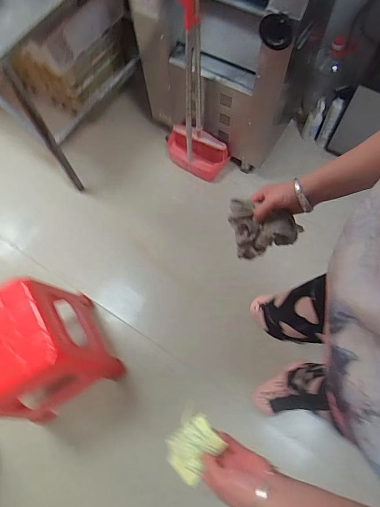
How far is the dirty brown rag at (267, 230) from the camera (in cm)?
61.7
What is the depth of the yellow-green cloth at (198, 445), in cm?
52.4
